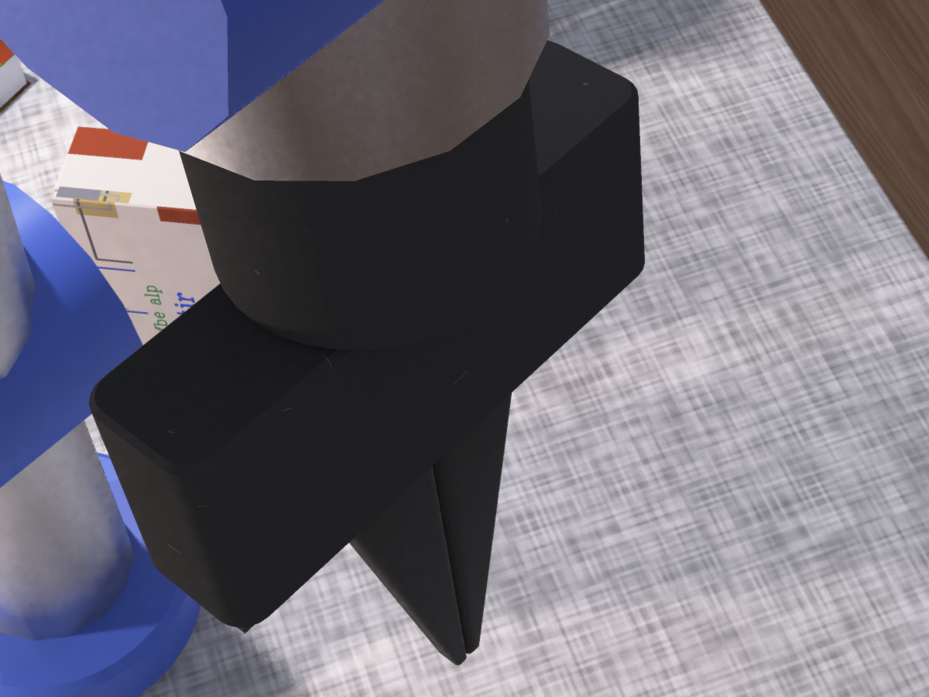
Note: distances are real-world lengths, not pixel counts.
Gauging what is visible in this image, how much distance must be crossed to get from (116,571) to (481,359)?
47.3cm

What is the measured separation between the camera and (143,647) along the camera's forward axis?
2.717 feet

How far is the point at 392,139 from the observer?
0.31m

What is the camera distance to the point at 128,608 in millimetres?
838

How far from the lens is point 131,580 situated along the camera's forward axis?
847 millimetres

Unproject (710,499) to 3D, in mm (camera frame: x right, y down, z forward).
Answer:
(120, 74, 898)

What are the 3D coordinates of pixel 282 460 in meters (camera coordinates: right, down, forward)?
(-0.035, 0.022, 0.358)

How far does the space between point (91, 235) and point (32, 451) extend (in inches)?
5.83

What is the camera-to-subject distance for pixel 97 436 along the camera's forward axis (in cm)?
93.7

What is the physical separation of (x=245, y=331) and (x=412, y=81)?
0.08 meters

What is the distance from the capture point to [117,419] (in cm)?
35.0

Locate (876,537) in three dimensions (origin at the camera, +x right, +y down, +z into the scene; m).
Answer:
(0.197, 0.090, 0.881)

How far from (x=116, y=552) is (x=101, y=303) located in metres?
0.17

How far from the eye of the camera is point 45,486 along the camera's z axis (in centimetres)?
74.6

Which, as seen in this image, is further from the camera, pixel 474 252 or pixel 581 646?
pixel 581 646

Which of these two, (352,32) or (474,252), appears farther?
(474,252)

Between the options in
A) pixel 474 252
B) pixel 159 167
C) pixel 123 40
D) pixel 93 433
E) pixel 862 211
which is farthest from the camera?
pixel 862 211

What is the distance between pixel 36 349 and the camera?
0.69 metres

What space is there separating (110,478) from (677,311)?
30.4 cm

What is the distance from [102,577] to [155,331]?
12.7 cm

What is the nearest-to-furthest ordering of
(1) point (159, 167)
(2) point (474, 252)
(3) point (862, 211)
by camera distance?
1. (2) point (474, 252)
2. (1) point (159, 167)
3. (3) point (862, 211)

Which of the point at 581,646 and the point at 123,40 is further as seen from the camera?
the point at 581,646

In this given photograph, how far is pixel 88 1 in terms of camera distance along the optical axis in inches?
10.60
